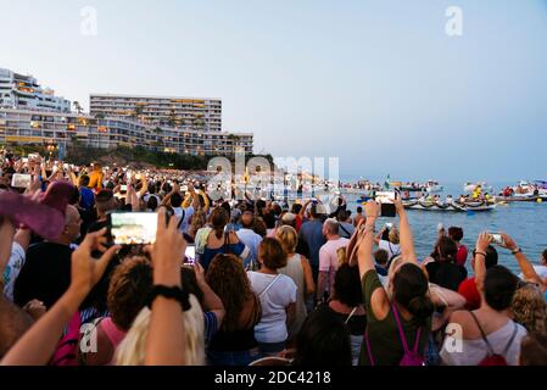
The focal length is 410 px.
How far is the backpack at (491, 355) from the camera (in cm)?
229.0
